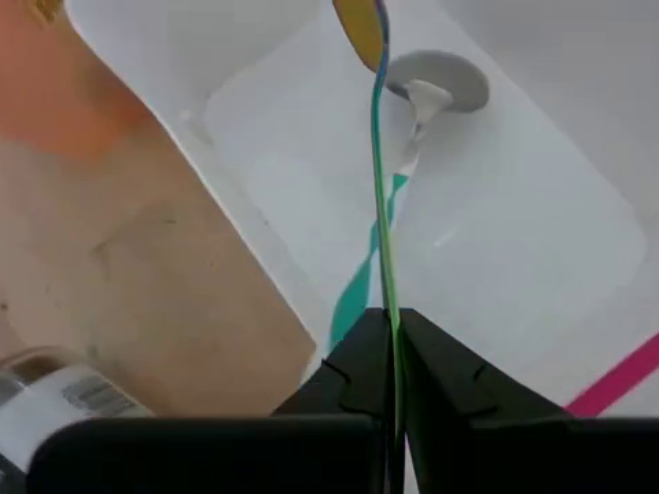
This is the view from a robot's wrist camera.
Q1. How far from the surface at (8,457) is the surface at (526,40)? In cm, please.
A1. 23.0 cm

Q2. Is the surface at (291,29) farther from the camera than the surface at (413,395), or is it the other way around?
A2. The surface at (291,29)

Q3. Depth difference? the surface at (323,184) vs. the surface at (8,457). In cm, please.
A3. 6.0 cm

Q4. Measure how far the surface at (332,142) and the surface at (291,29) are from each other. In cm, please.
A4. 5.8 cm

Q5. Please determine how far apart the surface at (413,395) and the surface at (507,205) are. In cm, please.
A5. 12.1 cm

